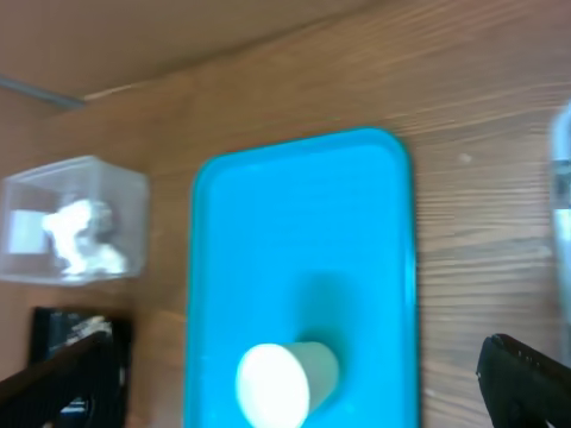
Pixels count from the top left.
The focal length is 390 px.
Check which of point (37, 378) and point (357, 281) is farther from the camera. Point (357, 281).
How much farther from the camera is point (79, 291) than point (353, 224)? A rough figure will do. 12 in.
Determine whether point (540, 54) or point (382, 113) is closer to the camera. Point (540, 54).
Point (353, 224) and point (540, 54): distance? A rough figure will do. 9 in.
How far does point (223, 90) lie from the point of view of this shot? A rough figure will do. 22 in.
